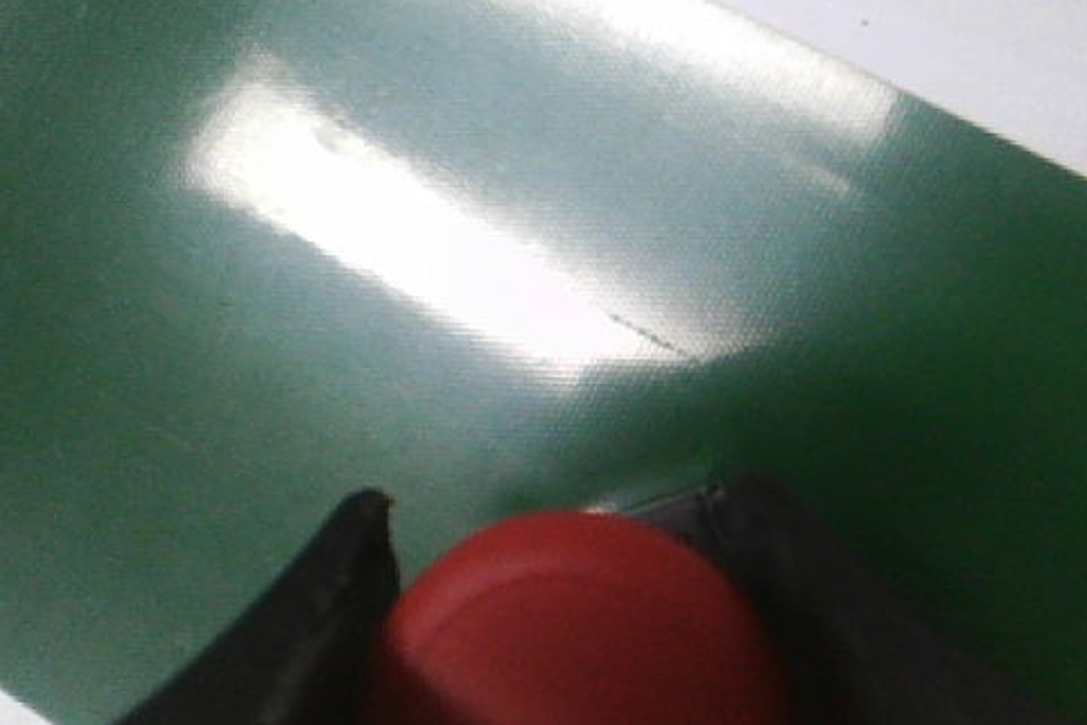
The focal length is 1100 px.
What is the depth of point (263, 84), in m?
0.17
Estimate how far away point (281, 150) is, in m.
0.17
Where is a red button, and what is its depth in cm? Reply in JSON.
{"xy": [577, 680], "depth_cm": 8.6}
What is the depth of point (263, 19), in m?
0.17
